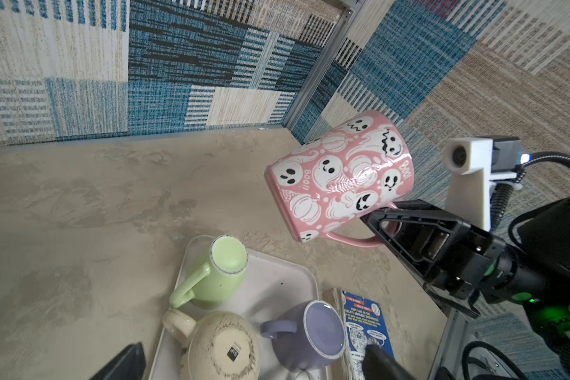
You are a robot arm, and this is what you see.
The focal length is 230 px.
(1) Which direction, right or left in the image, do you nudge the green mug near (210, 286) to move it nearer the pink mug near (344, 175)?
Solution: right
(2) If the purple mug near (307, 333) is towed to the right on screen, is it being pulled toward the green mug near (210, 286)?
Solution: no
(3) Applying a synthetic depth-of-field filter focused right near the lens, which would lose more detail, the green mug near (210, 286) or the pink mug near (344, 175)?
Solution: the green mug
